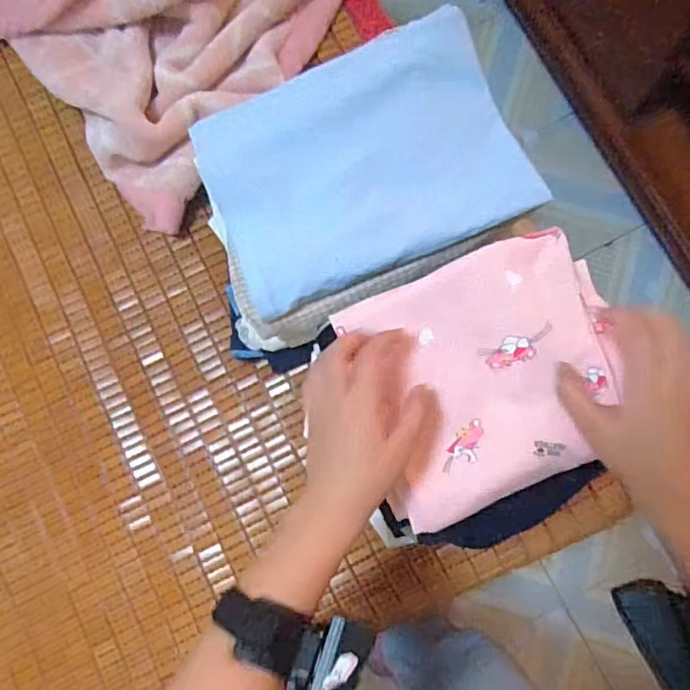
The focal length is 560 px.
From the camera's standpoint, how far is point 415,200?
0.593 m

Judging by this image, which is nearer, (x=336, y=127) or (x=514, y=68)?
(x=336, y=127)

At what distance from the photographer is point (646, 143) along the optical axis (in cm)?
115.2

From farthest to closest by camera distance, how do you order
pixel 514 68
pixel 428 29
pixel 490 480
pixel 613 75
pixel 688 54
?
1. pixel 514 68
2. pixel 613 75
3. pixel 688 54
4. pixel 428 29
5. pixel 490 480

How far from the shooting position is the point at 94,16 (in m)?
0.776

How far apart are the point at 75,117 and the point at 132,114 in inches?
5.64

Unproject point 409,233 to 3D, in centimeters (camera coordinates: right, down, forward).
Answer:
(6.6, -11.4, 57.8)

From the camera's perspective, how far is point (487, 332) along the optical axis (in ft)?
1.476

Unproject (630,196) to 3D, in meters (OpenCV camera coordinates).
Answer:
(0.628, -0.326, 1.235)

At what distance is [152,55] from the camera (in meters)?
0.789

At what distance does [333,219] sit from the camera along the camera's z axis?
580 millimetres

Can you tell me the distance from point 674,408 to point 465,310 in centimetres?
16.3

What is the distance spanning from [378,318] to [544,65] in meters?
1.156

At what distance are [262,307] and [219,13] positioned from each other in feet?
1.534

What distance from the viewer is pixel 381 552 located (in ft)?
2.194

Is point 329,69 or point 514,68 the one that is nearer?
point 329,69

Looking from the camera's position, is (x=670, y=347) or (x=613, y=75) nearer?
(x=670, y=347)

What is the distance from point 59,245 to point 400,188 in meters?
0.483

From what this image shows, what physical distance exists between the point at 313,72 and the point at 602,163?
35.27 inches

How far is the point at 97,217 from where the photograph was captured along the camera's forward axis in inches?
30.93

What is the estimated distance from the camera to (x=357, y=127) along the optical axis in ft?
2.010

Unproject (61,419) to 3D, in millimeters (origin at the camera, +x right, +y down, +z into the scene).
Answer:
(-363, 96, 728)

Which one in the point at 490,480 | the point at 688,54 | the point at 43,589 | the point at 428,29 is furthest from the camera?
the point at 688,54
